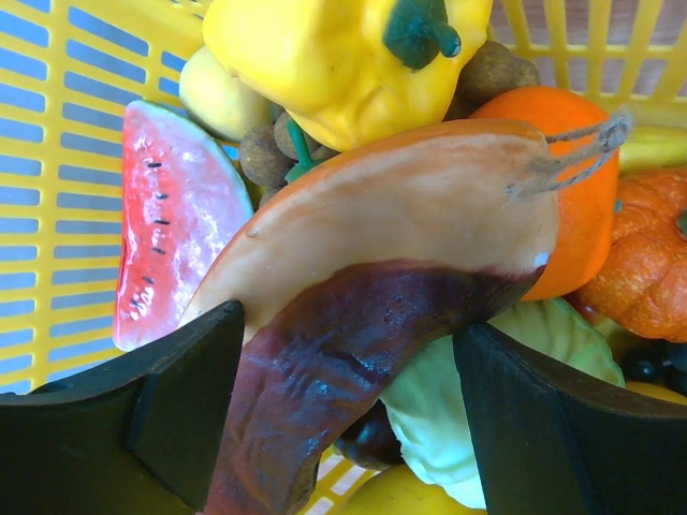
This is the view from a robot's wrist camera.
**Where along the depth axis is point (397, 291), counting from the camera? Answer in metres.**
0.122 metres

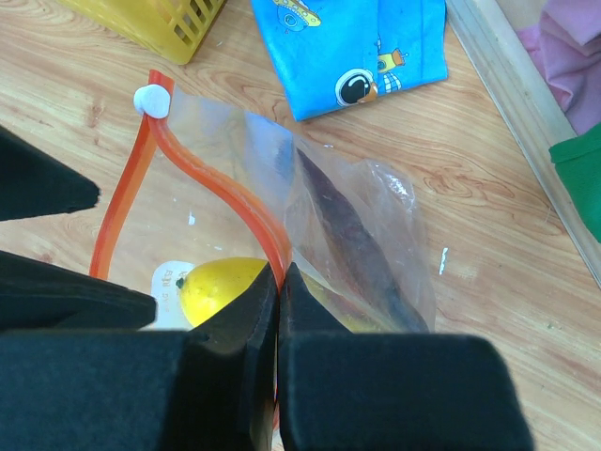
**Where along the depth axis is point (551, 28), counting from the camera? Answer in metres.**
0.258 metres

